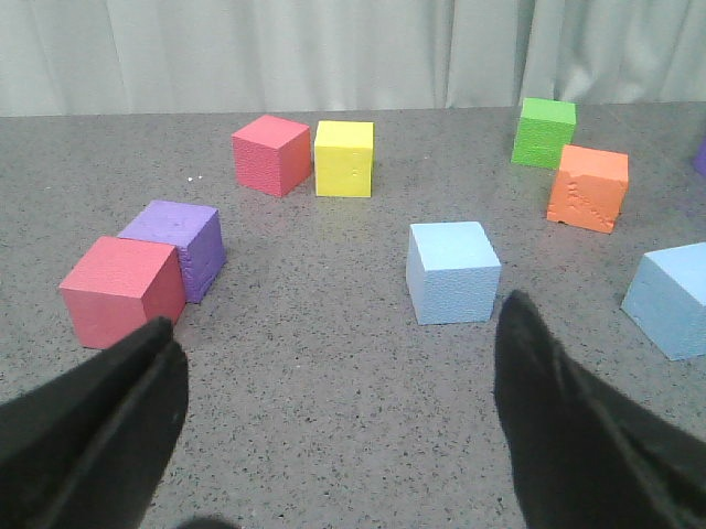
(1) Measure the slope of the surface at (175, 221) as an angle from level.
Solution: 1 deg
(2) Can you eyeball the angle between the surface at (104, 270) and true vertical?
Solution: 88 deg
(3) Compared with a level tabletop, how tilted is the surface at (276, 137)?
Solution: 2 deg
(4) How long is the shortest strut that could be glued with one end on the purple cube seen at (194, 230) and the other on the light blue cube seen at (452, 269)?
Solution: 16.0 cm
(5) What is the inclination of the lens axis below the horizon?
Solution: 39 deg
